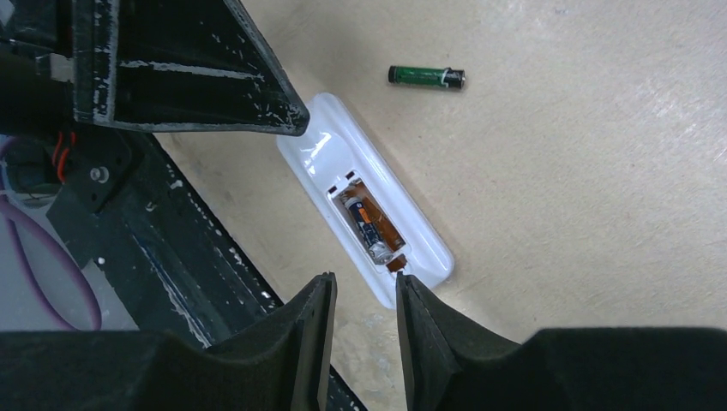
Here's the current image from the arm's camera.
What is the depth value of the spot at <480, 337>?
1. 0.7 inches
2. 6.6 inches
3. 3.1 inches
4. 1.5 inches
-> 3
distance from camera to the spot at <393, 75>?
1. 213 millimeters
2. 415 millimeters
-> 1
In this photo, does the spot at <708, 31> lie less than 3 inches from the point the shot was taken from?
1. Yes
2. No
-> 2
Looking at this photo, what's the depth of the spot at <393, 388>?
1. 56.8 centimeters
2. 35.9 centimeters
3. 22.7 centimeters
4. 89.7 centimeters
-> 3
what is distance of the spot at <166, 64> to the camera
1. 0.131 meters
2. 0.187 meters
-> 1
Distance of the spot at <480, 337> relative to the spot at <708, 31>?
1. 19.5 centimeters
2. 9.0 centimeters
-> 1
